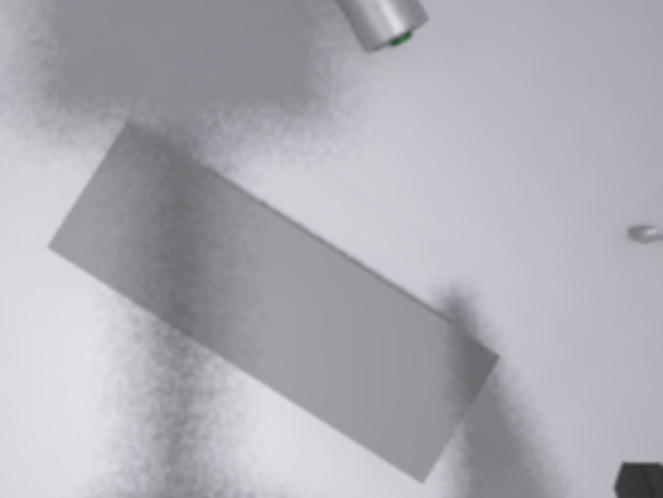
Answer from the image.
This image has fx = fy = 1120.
- What is the distance between the block seen at 275,303 and point 491,306, measured point to point? In cm, please. Answer in JSON.
- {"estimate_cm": 5.1}
- what's the real distance point 608,478 to point 138,19
In cm, please. Answer in JSON.
- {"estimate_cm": 14.2}
- Please report the distance between the lens and the block seen at 275,303. In cm, please. Answer in JSON.
- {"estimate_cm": 22.8}
- Let me know the depth of point 123,41. In cm, please. Answer in JSON.
- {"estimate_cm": 23.9}
- How far away does point 608,478 sit from the point where this was shot? In cm, please. Answer in JSON.
- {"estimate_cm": 25.3}
